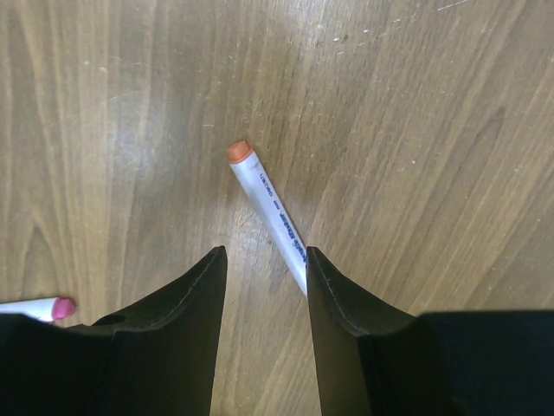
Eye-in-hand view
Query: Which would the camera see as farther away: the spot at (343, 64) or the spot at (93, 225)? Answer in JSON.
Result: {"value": "spot at (93, 225)"}
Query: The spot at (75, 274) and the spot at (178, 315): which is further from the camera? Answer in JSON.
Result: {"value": "spot at (75, 274)"}
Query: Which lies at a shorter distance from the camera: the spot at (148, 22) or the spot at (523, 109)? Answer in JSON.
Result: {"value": "spot at (148, 22)"}
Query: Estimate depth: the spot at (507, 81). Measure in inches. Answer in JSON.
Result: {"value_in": 6.1}
